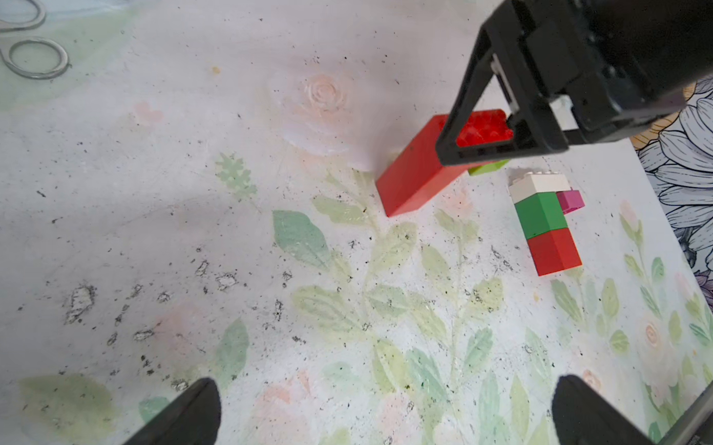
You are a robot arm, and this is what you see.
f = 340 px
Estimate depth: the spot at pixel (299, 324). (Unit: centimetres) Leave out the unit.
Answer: 23.8
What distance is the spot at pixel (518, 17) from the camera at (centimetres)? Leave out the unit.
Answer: 14.3
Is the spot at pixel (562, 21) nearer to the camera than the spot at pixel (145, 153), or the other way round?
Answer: spot at pixel (562, 21)
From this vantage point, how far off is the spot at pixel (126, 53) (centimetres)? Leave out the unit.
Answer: 24.8
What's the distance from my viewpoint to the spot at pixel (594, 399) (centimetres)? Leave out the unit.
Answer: 8.0
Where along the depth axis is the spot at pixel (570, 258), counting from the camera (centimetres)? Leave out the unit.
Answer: 33.1
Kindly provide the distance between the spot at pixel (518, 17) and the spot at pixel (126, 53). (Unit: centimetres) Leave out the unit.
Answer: 25.2
